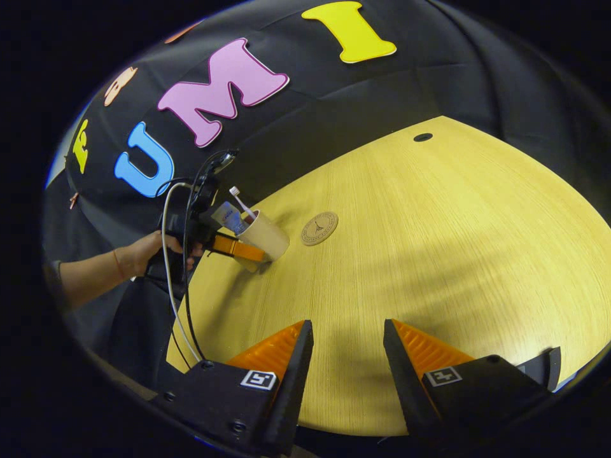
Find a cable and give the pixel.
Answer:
(174, 299)

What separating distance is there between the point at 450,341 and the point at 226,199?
823mm

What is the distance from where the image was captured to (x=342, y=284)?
26.9cm

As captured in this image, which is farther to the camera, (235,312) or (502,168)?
(235,312)

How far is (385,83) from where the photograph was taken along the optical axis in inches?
16.00

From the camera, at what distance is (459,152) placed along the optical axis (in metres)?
0.291

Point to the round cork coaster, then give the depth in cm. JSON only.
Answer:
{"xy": [319, 228], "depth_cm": 39.7}

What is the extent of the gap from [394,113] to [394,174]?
306 mm

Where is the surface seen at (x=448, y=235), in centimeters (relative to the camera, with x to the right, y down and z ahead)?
(17.5, 0.8, 20.7)

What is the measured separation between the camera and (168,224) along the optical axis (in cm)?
28.6

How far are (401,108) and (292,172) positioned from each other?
1.439 ft

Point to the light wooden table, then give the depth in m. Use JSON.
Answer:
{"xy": [439, 241], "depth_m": 0.212}

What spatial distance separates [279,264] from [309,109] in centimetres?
48.4

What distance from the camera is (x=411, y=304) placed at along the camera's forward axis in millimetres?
183

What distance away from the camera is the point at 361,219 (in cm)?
34.2

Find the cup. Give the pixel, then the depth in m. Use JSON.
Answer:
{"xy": [263, 236], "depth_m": 0.394}

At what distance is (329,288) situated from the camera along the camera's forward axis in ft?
0.910

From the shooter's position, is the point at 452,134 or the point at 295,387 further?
the point at 452,134

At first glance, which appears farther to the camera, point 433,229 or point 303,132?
point 303,132

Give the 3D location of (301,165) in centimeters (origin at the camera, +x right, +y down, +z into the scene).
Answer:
(-1.7, -24.4, 65.9)

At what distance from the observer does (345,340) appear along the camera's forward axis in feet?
0.666
